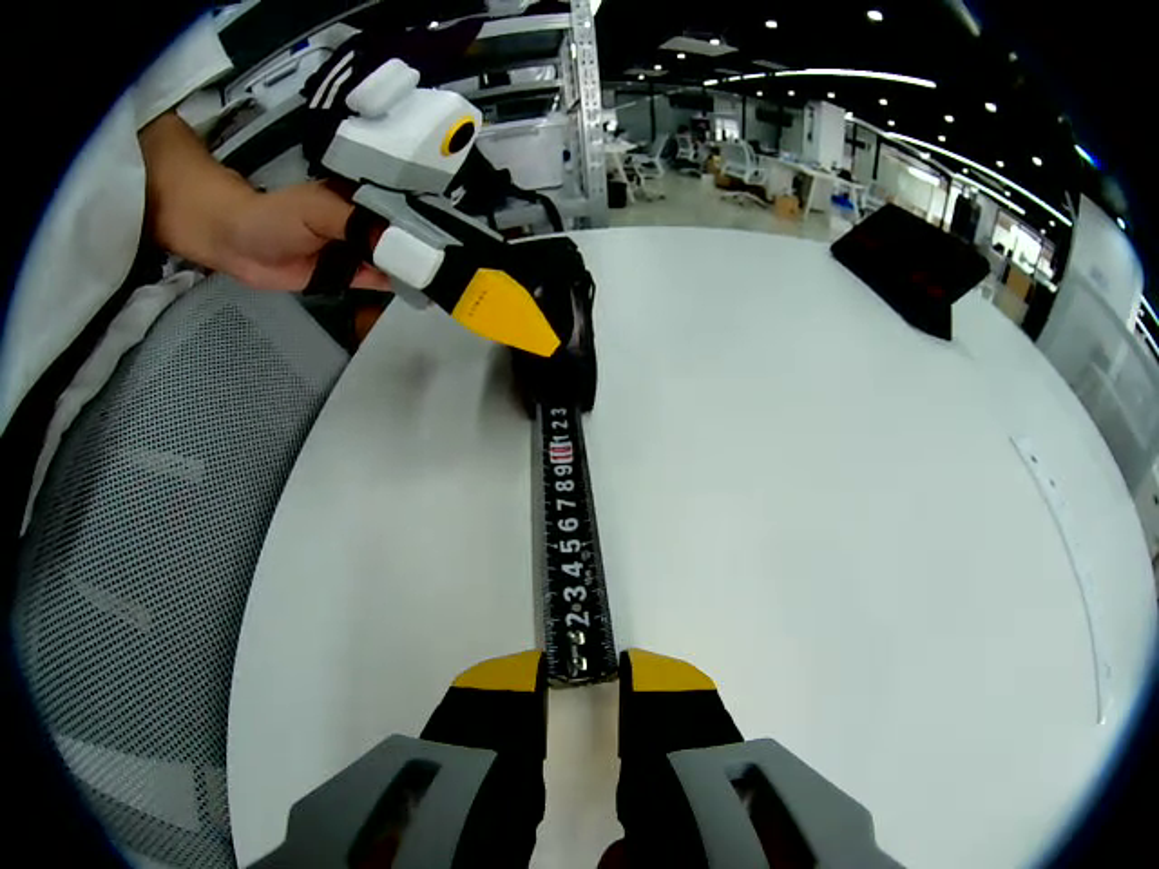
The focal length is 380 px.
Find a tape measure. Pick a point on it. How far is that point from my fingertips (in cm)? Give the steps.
Where the fingertips would meet: at (596, 636), depth ≈ 12.5 cm
Tape measure: at (576, 614), depth ≈ 12.1 cm
Forward = object depth - fingertip depth = 12.1 - 12.5 = -0.4 cm
Right of the fingertips ≈ -0.7 cm
Down from the fingertips ≈ -1.1 cm
Straight-line distance = √(forward² + right² + down²) = √((-0.4)² + (-0.7)² + (-1.1)²) = 1.4 cm
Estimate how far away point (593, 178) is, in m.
0.732
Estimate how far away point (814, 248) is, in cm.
44.6
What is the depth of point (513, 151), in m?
0.803
